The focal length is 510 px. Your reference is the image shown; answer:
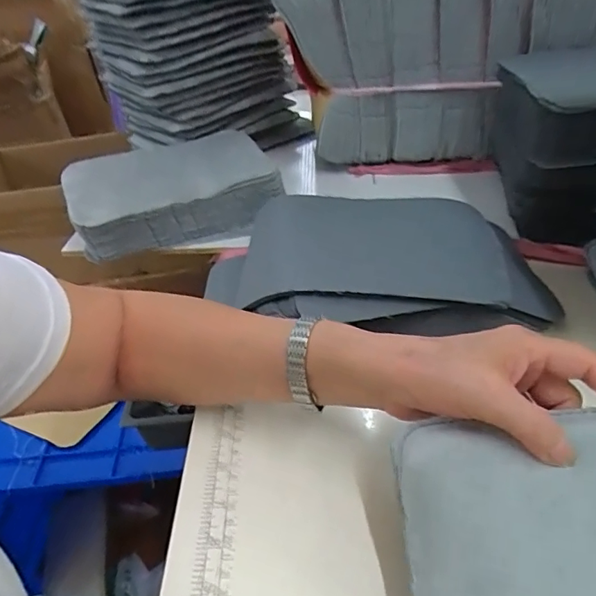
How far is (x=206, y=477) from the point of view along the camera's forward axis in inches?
13.25

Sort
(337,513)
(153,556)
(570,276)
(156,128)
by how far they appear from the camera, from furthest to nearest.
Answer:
(153,556)
(156,128)
(570,276)
(337,513)

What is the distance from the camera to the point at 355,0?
1.779 ft

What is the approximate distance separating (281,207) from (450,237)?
0.184 m

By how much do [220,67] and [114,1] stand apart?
0.502 ft

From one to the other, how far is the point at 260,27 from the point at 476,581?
675mm

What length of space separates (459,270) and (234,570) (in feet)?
1.296

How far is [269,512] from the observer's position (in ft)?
1.022

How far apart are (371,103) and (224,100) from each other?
8.55 inches

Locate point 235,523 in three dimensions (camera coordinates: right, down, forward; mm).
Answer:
(-38, 137, 308)

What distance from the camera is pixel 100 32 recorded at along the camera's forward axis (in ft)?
2.059

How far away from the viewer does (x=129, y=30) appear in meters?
0.586

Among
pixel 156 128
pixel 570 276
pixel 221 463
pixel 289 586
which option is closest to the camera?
pixel 289 586

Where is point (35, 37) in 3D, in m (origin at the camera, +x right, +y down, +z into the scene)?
(-0.926, -0.922, 1.790)

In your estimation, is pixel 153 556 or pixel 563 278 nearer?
pixel 563 278

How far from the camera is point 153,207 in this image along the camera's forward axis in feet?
1.709

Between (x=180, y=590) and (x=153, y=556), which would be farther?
(x=153, y=556)

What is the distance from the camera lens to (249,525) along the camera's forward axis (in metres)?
0.305

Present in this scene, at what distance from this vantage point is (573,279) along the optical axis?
0.494 metres

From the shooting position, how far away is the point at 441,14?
585mm

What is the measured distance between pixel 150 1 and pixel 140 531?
85.8 cm

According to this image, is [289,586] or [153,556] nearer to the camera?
[289,586]

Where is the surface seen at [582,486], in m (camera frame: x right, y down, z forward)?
(0.140, 0.093, 0.250)
